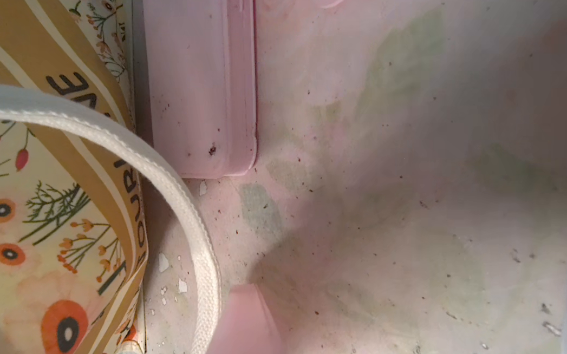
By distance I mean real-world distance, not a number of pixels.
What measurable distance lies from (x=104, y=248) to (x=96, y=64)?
0.447 ft

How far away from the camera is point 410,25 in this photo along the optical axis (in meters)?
0.178

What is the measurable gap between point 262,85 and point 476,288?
15.6 cm

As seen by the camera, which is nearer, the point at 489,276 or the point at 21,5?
the point at 489,276

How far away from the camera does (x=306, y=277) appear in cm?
22.1

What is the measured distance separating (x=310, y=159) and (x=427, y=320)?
9.8 cm

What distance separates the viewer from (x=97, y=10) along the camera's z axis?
294mm

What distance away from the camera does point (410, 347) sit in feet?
0.601

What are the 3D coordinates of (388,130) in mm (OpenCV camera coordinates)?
(50, -20, 187)

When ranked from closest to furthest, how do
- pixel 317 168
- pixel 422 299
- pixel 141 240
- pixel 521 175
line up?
1. pixel 521 175
2. pixel 422 299
3. pixel 317 168
4. pixel 141 240

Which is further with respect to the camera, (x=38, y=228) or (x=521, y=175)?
(x=38, y=228)

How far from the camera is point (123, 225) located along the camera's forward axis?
0.759 feet

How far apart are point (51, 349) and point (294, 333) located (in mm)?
144

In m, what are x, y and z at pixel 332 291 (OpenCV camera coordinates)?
(0.027, 0.062, 0.210)

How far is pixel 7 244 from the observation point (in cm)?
17.0

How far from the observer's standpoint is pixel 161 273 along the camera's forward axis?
0.337 meters

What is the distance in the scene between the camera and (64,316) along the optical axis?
189 millimetres

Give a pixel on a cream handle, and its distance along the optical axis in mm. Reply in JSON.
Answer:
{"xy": [197, 240], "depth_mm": 177}
